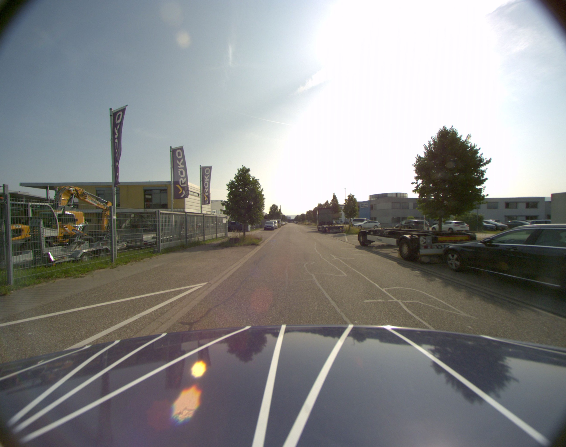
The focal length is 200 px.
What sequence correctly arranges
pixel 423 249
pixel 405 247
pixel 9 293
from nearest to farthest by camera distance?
1. pixel 9 293
2. pixel 423 249
3. pixel 405 247

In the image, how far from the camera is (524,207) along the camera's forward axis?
48.6m

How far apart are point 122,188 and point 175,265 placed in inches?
1258

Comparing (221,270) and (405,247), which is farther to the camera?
(405,247)

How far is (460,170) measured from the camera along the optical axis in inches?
362

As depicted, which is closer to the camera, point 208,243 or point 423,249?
point 423,249

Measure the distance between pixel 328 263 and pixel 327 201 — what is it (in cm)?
3659

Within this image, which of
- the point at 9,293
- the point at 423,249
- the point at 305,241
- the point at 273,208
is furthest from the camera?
the point at 273,208

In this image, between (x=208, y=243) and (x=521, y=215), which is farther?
(x=521, y=215)

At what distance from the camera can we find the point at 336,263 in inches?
322

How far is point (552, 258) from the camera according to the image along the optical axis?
148 inches

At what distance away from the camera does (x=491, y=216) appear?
4888 centimetres

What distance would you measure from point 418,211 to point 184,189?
13.3 metres

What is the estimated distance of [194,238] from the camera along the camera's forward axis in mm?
13481

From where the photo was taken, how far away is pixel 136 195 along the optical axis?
30.7 metres

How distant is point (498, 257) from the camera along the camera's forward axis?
4653 mm

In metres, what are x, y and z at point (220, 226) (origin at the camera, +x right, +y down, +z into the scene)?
(-5.97, 0.04, 18.69)

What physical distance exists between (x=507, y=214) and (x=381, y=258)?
63.8 meters

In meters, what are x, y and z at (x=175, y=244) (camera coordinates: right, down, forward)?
(-5.94, 1.02, 10.83)

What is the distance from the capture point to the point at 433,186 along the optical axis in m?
9.88

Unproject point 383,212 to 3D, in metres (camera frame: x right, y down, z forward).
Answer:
(23.72, -3.24, 47.45)

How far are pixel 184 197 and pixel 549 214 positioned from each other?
71.1ft

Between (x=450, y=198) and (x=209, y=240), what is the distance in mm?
15865
